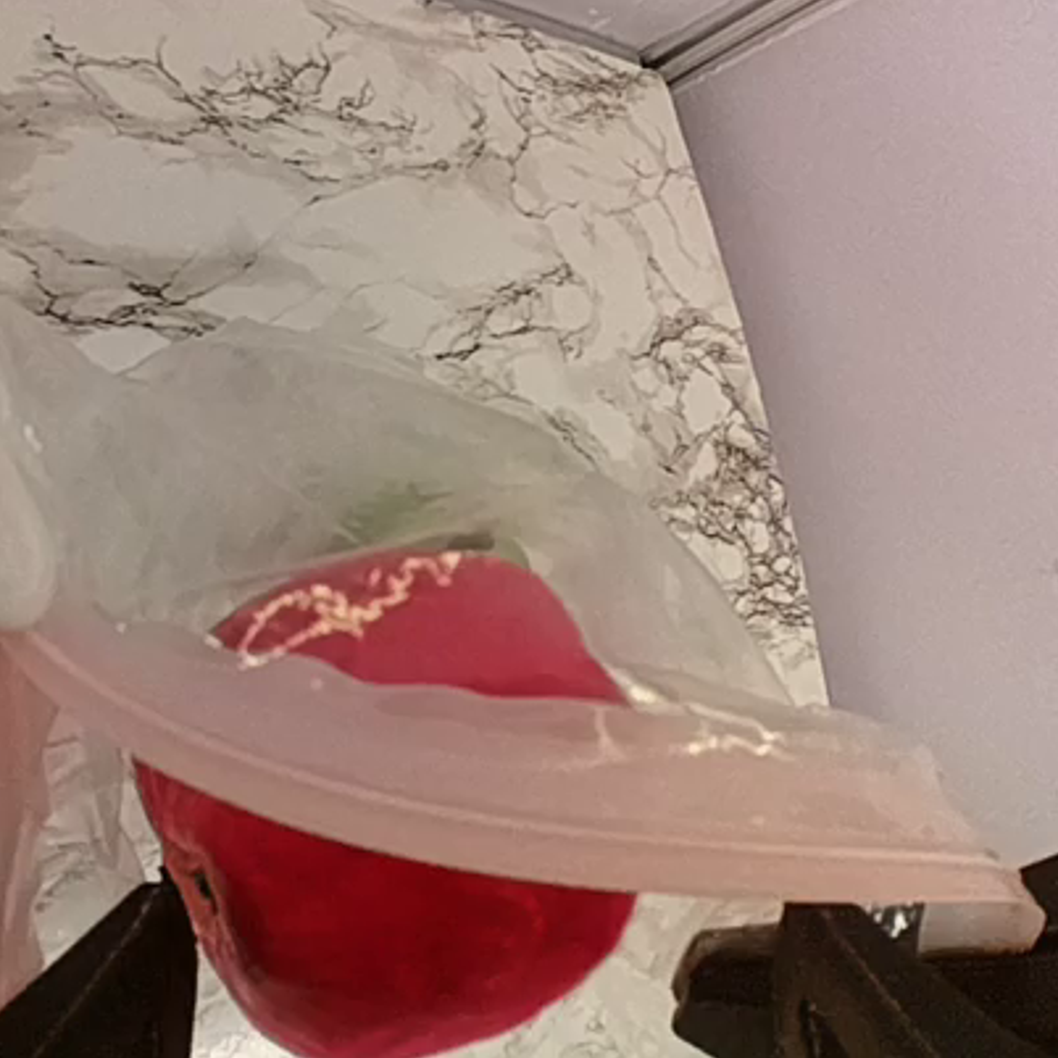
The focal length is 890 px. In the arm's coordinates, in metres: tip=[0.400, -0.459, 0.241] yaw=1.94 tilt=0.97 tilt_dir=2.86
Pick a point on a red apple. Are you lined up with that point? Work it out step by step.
Red apple: at (367, 959)
Spot straight below the gripper: (478, 931)
Gap right in the picture ≈ -0.011 m
Gap up in the picture ≈ -0.002 m
Picture right, in the arm's axes = (cos(yaw), sin(yaw)) = (cos(1.94), sin(1.94)) = (-0.361, 0.933)
Picture up, in the arm's axes = (-sin(yaw), cos(yaw)) = (-0.933, -0.361)
Move = gap right × picture right + gap up × picture up = -0.011 × (-0.361, 0.933) + (-0.002) × (-0.933, -0.361) = (0.006, -0.010) m
New position = tip + move = (0.400, -0.459) + (0.006, -0.010) = (0.406, -0.469) m
Length of the move = √(0.006² + (-0.010)²) = 0.012 m
Lined up (within 0.02 m)? 0.012 < 0.02, so yes
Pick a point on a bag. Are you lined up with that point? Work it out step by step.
Bag: at (85, 485)
Spot straight below the gripper: (478, 931)
Gap right in the picture ≈ 0.010 m (measured in the arm's xy plane; from this camera angle, the point appears left of the landing spot)
Gap up in the picture ≈ 0.104 m
Picture right, in the arm's axes = (cos(yaw), sin(yaw)) = (cos(1.94), sin(1.94)) = (-0.361, 0.933)
Picture up, in the arm's axes = (-sin(yaw), cos(yaw)) = (-0.933, -0.361)
Move = gap right × picture right + gap up × picture up = 0.010 × (-0.361, 0.933) + 0.104 × (-0.933, -0.361) = (-0.101, -0.028) m
New position = tip + move = (0.400, -0.459) + (-0.101, -0.028) = (0.299, -0.487) m
Length of the move = √((-0.101)² + (-0.028)²) = 0.105 m
Lined up (within 0.02 m)? 0.105 ≥ 0.02, so no
